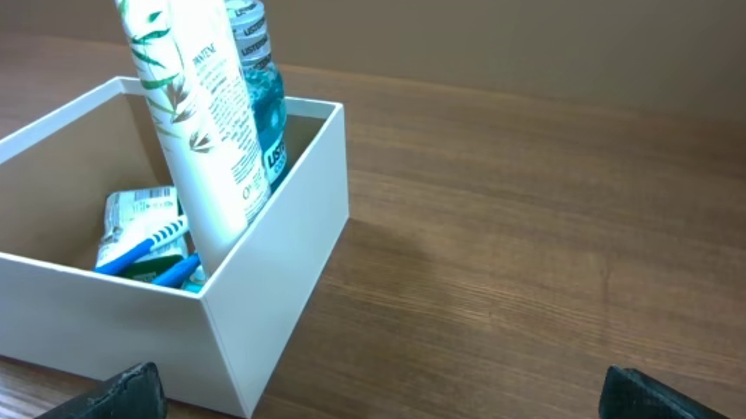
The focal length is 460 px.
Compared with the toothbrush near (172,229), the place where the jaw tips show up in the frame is lower.
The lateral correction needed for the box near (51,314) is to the left.
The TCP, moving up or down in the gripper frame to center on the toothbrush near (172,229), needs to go 0.07 m down.
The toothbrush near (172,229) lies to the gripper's left.
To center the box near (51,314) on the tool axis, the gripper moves 0.17 m left and 0.06 m down.
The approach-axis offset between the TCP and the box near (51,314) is 0.11 m.
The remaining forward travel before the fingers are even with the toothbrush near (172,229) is 0.21 m.
